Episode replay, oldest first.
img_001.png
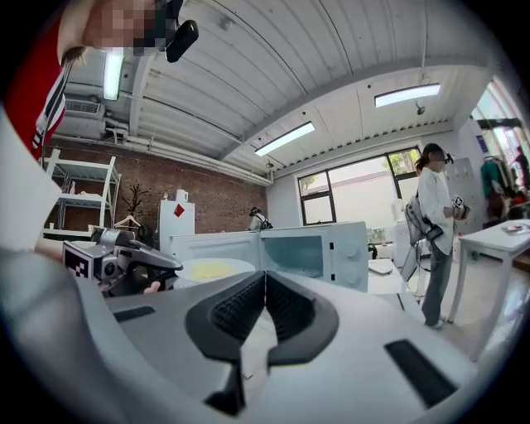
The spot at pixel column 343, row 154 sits 2.5 m from the camera.
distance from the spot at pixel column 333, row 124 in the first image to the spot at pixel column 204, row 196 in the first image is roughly 2.9 m
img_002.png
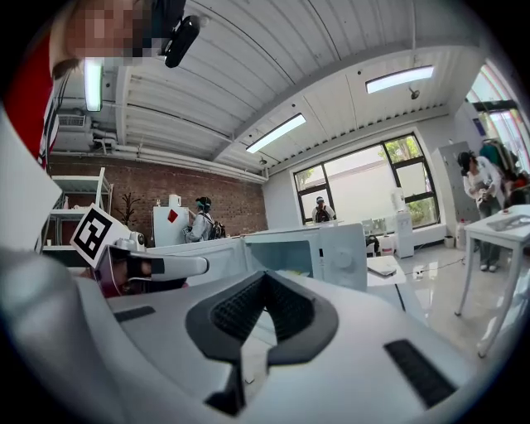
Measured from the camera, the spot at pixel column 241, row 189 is 3.3 m away.
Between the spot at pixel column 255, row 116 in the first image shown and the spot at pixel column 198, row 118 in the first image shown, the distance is 0.9 m.
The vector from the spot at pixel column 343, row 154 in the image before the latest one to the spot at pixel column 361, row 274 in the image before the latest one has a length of 3.2 m.
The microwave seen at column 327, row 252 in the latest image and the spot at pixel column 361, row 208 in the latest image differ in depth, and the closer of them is the microwave seen at column 327, row 252 in the latest image.
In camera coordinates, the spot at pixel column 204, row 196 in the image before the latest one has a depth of 2.5 m.
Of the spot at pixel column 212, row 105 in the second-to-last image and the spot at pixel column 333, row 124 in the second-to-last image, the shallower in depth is the spot at pixel column 212, row 105 in the second-to-last image.
